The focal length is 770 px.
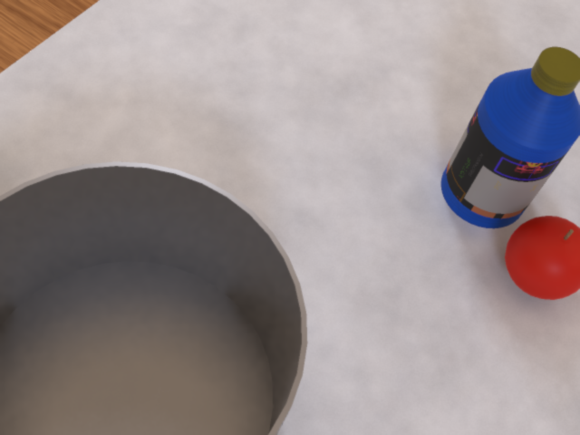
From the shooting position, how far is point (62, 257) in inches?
19.97

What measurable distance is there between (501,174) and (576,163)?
0.449 feet

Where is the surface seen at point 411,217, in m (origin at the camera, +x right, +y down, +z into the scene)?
(0.093, 0.000, 0.592)

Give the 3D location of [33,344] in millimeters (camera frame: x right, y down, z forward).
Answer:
(-165, 82, 498)

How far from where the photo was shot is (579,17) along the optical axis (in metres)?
0.736

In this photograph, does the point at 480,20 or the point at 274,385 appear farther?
the point at 480,20

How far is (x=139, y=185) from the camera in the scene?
462 mm

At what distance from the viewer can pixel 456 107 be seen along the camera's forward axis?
0.656m

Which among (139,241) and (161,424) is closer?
(161,424)

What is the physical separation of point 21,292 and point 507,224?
1.174 feet

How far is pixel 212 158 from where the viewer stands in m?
0.597

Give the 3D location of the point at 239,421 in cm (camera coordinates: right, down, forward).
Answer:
(-3.2, 12.9, 48.9)

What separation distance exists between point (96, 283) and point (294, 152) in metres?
0.186

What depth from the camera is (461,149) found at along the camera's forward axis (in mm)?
566

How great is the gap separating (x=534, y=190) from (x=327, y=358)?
0.632 ft

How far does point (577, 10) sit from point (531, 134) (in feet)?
0.982

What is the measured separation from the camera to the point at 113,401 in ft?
1.594

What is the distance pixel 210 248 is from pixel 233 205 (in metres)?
0.063

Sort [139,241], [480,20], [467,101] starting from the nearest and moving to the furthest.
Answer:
[139,241] < [467,101] < [480,20]

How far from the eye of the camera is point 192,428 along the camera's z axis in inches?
19.03

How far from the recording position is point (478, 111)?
536mm

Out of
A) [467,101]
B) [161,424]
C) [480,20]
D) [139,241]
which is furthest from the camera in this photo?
[480,20]

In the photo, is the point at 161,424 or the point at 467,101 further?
the point at 467,101
